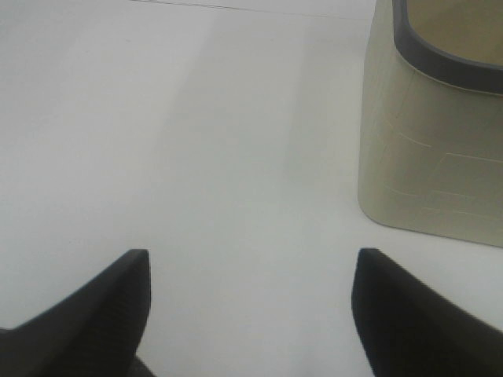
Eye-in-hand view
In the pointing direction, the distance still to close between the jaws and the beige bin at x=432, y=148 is 0.190 metres.
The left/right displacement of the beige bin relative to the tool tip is 0.145 metres right.
